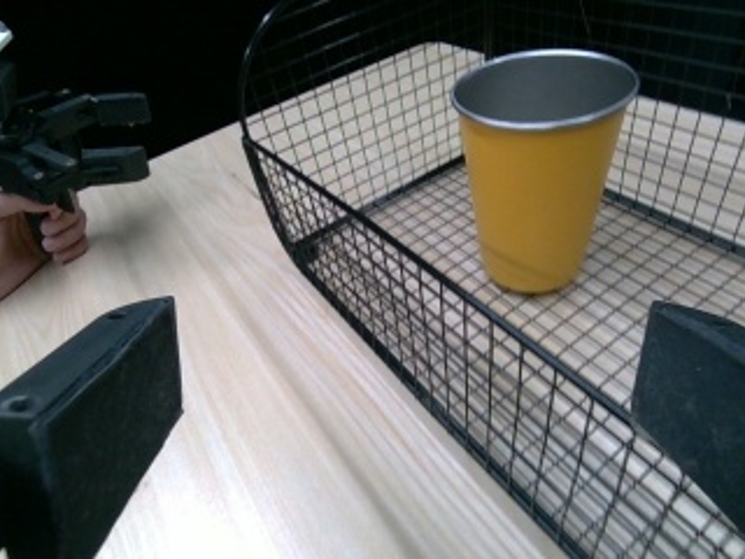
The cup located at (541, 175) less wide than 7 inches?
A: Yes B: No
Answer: A
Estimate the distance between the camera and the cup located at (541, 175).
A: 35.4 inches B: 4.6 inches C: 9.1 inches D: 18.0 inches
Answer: C
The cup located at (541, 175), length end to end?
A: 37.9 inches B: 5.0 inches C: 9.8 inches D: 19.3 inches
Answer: B
